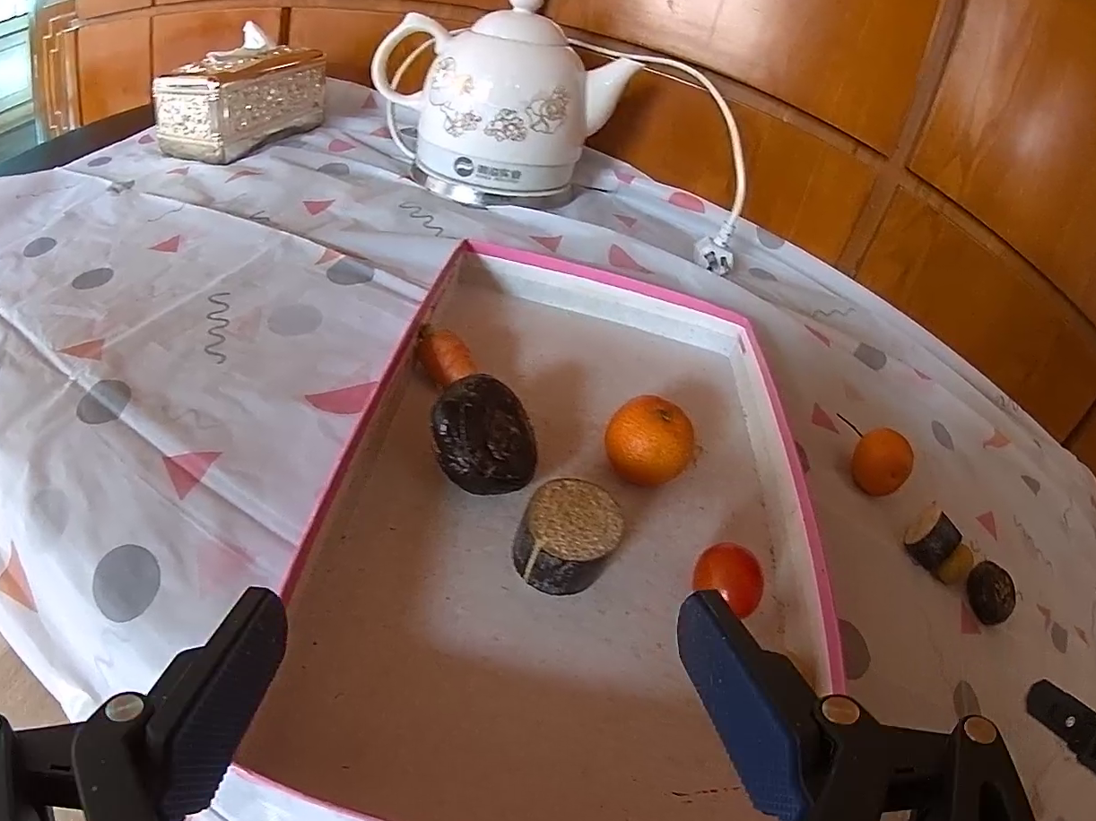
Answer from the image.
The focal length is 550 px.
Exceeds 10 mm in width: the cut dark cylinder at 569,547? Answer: yes
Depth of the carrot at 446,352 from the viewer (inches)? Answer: 9.8 in
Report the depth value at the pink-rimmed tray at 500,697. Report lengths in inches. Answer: 6.4 in
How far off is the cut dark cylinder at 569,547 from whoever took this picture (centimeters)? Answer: 17.7 cm
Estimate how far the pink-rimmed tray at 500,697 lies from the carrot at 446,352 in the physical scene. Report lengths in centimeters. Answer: 15.1 cm
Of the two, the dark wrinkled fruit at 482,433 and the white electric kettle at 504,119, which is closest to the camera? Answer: the dark wrinkled fruit
